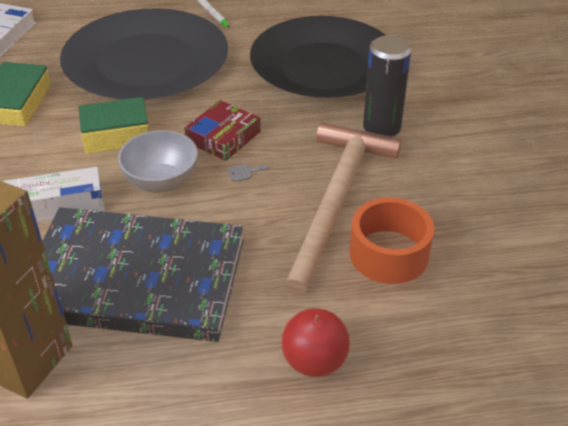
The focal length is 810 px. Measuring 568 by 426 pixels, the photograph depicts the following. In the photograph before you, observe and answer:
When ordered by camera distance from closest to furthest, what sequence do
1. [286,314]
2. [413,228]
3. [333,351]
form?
[333,351], [286,314], [413,228]

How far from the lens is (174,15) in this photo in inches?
51.43

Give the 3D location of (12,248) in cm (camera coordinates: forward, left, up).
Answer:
(70.3, 23.6, -3.0)

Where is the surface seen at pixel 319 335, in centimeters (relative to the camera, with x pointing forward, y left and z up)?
(78.4, -3.5, -11.9)

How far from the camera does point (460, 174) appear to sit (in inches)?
41.36

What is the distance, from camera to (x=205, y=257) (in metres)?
0.91

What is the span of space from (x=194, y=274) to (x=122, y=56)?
489 mm

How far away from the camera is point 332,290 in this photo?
90.6 centimetres

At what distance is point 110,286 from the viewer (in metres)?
0.88

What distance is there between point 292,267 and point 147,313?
168 millimetres

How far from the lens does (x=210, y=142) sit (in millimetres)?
1063

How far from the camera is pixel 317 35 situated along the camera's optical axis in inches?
50.28

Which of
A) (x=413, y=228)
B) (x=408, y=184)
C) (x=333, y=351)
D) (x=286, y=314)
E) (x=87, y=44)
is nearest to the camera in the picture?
(x=333, y=351)

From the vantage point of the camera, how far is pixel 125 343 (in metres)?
0.85

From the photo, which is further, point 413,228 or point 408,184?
point 408,184

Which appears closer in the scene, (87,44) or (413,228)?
(413,228)

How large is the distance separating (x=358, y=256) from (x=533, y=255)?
21.1 centimetres

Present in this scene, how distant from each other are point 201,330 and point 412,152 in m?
0.41

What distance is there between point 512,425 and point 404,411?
10.4 centimetres

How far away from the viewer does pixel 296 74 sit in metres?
1.21

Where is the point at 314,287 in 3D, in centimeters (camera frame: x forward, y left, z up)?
(91.0, -3.4, -8.3)

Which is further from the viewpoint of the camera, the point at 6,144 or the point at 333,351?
the point at 6,144
